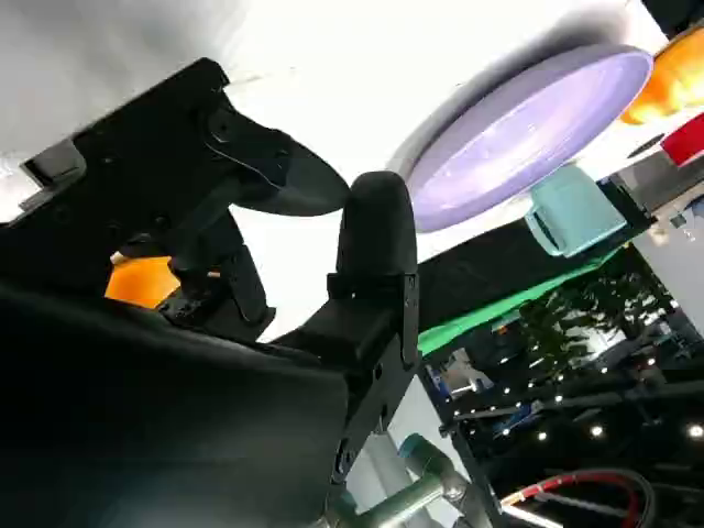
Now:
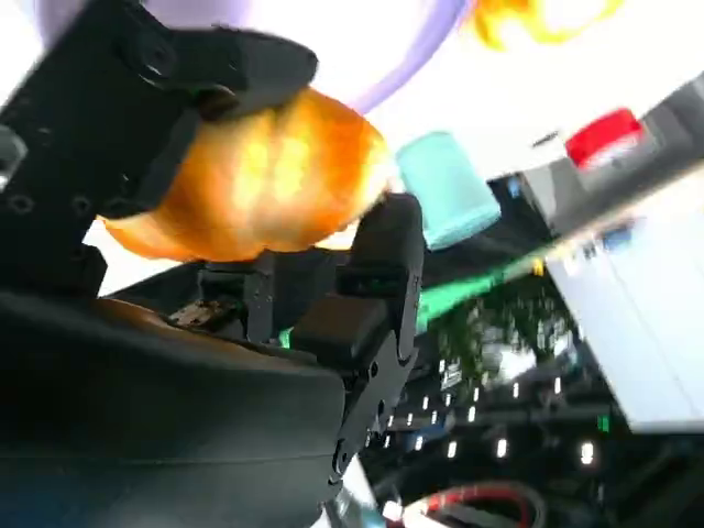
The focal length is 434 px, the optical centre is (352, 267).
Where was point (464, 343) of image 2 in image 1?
[546, 326]
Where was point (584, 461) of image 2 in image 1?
[692, 441]
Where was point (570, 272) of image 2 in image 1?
[657, 242]
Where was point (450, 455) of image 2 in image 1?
[541, 443]
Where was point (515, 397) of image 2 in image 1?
[604, 376]
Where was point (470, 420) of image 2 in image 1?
[558, 404]
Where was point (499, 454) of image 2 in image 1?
[595, 439]
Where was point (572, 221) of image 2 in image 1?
[661, 197]
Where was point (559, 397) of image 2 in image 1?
[655, 373]
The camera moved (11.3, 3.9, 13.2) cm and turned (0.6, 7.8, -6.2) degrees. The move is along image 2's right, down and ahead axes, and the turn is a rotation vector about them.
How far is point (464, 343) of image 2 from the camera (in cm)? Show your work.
Same point in image 1: (546, 326)
Lens distortion: small
Corrected for the turn = (546, 326) rotated by (-0.6, -7.8, 6.2) degrees = (472, 344)
Shift in x = 472 - 464 = 8 px, too small to triangulate
Estimated depth ≈ 410.4 cm
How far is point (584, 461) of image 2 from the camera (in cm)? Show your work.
Same point in image 1: (692, 441)
Lens distortion: small
Corrected for the turn = (692, 441) rotated by (-0.6, -7.8, 6.2) degrees = (588, 461)
Shift in x = 588 - 584 = 4 px, too small to triangulate
Estimated depth ≈ 384.9 cm
